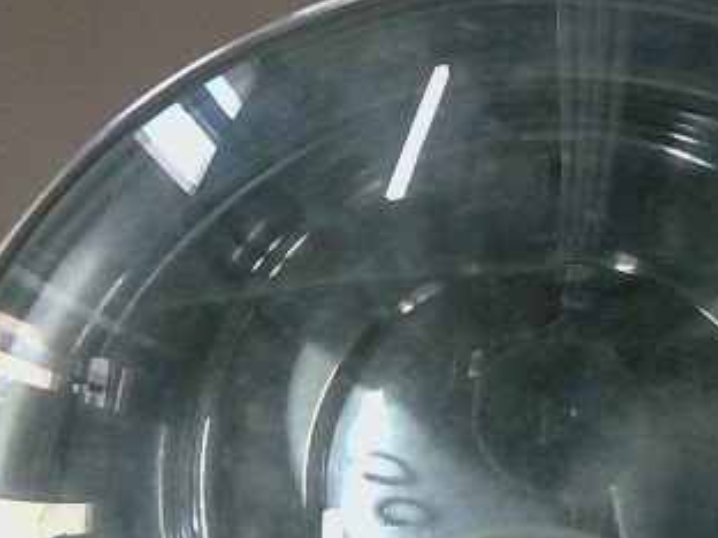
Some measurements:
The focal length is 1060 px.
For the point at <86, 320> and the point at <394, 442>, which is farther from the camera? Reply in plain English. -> The farther one is the point at <394, 442>.
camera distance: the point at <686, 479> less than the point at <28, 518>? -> nope
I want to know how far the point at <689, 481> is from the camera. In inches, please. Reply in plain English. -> Estimated at 10.0 in.
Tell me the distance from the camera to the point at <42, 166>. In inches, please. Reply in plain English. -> Estimated at 13.4 in.
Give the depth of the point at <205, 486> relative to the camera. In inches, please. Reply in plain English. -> Approximately 9.5 in.
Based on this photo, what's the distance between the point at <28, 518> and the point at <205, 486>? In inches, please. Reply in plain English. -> Around 2.0 in, point to point.
